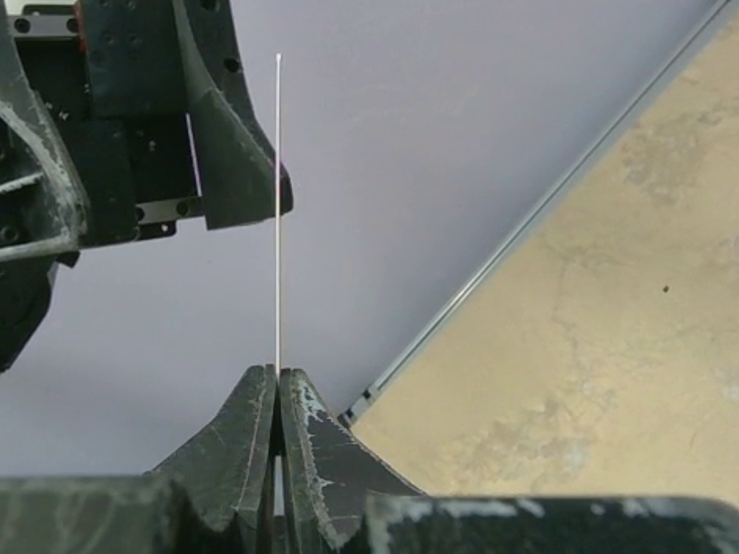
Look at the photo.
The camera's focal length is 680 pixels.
The extra depth of the spot at pixel (167, 286) over the spot at pixel (372, 471) is 0.607 meters.
Measured in 3D, the distance from the spot at pixel (576, 115) to the spot at pixel (167, 286) is 0.498 meters.
The distance separating the spot at pixel (380, 118) and the spot at pixel (38, 435) is roughly 0.500 meters.
